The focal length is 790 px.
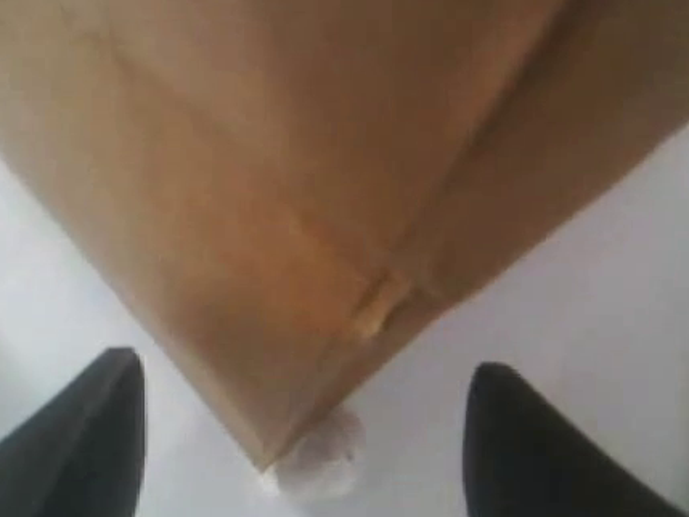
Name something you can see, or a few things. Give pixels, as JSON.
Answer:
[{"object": "bag", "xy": [285, 106]}]

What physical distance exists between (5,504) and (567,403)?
0.118 m

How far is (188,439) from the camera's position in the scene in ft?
0.477

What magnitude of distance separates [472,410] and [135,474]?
0.163 ft

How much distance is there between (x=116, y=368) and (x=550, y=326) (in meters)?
0.096

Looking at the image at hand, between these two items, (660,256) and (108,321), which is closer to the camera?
(108,321)

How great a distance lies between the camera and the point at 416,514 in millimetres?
151

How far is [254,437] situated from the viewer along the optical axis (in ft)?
0.458

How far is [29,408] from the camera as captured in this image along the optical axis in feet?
0.462

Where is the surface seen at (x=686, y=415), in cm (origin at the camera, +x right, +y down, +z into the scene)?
(7.1, 3.2, 17.0)

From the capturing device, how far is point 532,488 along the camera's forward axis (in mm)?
96

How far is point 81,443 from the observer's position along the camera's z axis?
0.293 ft

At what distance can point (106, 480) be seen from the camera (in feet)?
0.323

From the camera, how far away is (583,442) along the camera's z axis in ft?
0.323

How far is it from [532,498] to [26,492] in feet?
0.185

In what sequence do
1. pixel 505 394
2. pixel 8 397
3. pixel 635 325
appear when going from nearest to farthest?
pixel 505 394 < pixel 8 397 < pixel 635 325

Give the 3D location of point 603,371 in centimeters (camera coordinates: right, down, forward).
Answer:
(5.4, 2.3, 16.9)

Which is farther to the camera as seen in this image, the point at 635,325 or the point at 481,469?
the point at 635,325
